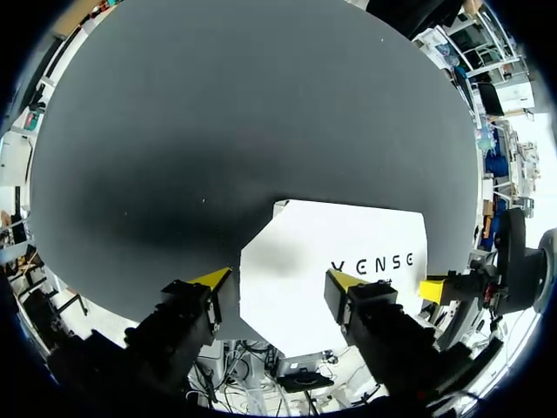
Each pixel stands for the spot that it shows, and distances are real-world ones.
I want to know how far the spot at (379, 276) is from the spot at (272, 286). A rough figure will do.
0.11 meters

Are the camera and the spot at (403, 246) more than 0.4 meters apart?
no

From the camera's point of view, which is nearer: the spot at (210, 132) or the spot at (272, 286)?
the spot at (272, 286)

